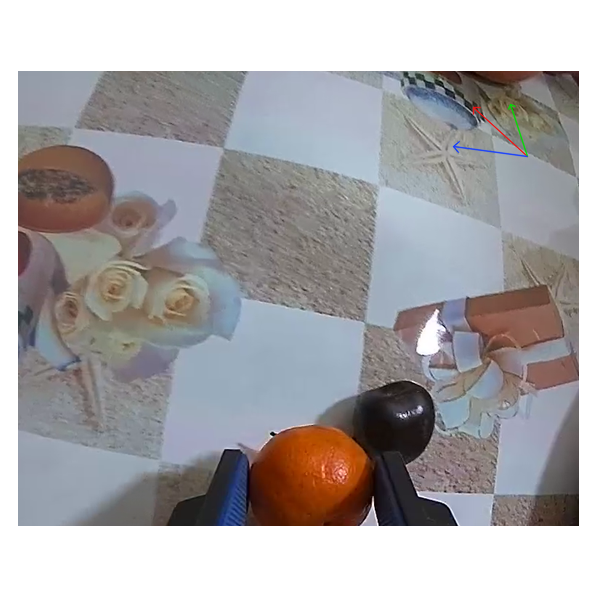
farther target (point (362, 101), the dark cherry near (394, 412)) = Point (362, 101)
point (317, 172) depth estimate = 178 mm
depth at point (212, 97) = 179 mm
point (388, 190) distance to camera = 184 mm
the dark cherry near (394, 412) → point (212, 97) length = 148 mm
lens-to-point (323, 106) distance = 191 mm
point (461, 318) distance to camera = 175 mm
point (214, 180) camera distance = 168 mm
